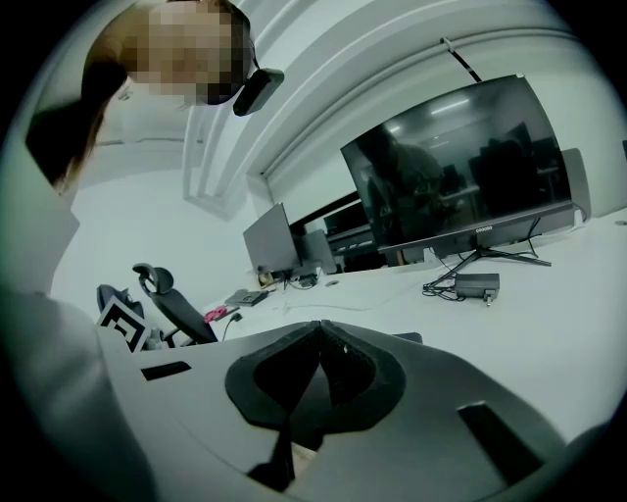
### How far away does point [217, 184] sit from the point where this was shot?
Approximately 145.6 centimeters.

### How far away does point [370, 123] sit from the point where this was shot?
Approximately 64.9 centimeters.

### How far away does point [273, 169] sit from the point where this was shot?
Approximately 122.5 centimeters.

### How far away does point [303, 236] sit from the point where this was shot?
Approximately 80.7 centimeters.

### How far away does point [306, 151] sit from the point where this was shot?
Approximately 96.7 centimeters.

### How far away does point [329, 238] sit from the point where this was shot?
Approximately 115.1 centimeters.

